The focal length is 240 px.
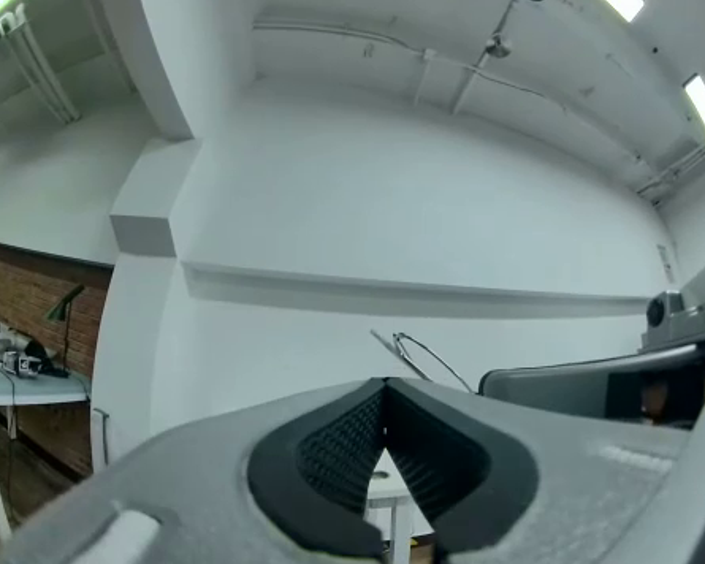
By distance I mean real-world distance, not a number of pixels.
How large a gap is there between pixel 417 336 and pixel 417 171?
1.065m

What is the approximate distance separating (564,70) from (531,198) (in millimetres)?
1344

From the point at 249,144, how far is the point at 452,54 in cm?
170.0

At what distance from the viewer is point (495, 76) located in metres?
1.311

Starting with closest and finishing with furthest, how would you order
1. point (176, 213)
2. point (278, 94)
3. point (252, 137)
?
point (176, 213), point (252, 137), point (278, 94)

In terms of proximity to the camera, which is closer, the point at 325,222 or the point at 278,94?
the point at 325,222

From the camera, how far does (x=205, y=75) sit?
1031mm

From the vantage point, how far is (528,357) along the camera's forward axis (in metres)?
1.286

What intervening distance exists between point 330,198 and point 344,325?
711 millimetres

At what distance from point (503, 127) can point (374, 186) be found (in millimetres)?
1679

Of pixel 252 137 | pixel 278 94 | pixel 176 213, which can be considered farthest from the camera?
pixel 278 94

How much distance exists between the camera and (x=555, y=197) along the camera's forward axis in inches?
62.19

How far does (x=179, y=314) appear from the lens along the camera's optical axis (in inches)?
45.04

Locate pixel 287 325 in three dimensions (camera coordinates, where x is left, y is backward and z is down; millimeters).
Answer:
(342, -1255, 229)

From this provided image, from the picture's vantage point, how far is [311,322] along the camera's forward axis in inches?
49.94

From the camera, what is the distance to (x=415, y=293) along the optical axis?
1.362 metres

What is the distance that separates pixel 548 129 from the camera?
165.4 cm

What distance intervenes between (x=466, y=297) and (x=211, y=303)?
58.45 inches

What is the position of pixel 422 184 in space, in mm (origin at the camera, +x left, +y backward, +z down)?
(-442, -1426, -636)

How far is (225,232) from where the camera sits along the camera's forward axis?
1202mm

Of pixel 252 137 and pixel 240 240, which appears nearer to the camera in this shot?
pixel 240 240

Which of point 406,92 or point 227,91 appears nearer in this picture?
point 227,91

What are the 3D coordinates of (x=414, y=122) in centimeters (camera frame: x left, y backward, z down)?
(-45.9, -161.9, -127.2)
